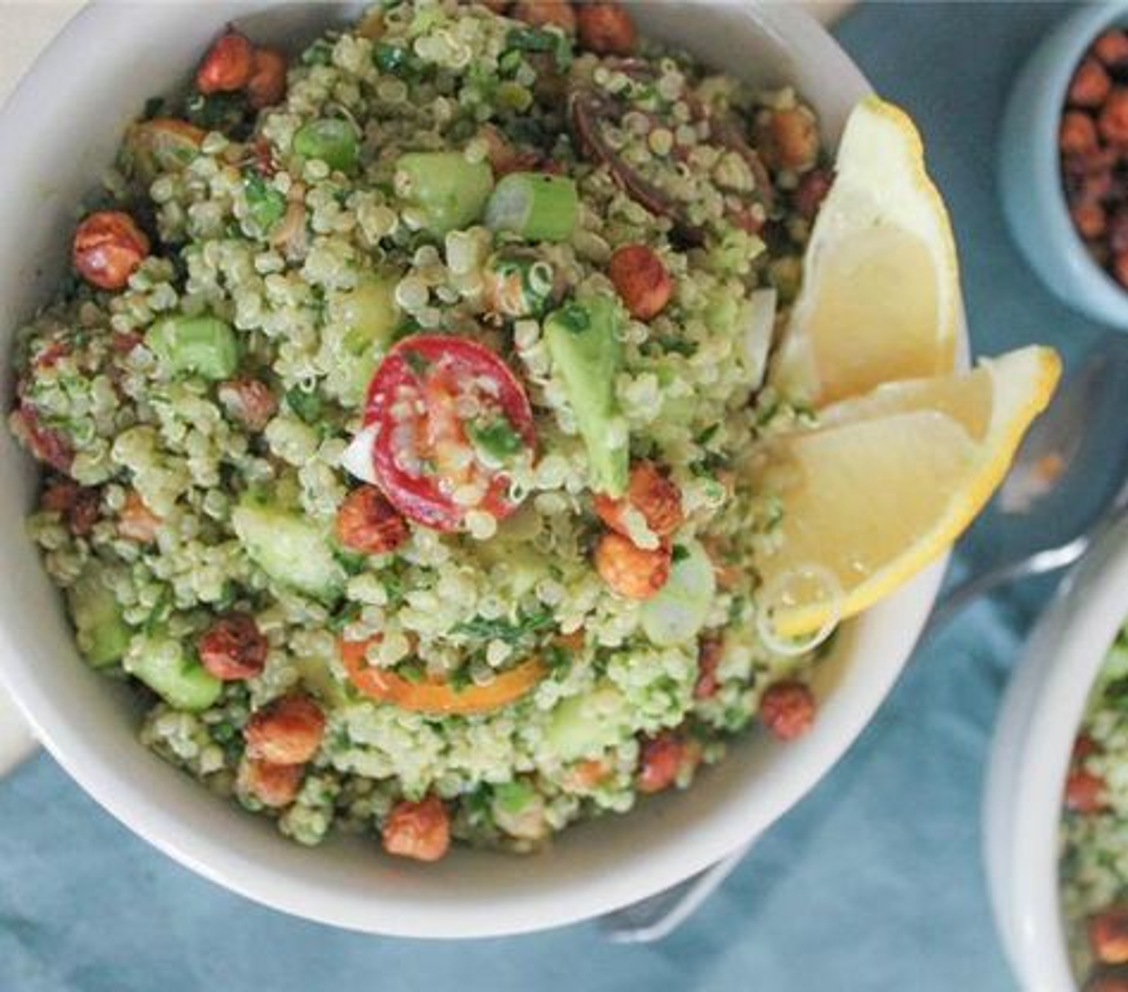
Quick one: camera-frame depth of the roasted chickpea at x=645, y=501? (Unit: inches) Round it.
It's roughly 15 inches from the lens.

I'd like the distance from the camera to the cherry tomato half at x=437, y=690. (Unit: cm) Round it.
About 40 centimetres.

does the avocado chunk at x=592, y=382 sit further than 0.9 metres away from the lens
no

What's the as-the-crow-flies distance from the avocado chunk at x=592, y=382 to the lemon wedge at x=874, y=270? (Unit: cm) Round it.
I get 7 centimetres.

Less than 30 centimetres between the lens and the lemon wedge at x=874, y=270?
no

